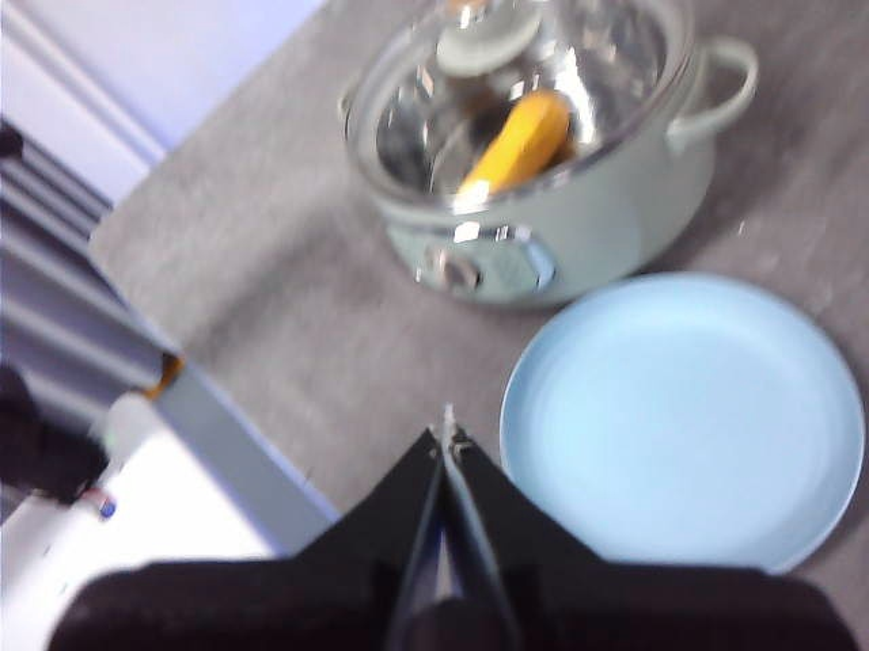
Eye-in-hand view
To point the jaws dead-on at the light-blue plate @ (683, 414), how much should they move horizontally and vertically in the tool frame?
14.8 centimetres right; 11.7 centimetres down

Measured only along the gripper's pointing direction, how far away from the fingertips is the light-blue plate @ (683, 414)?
21.7 centimetres

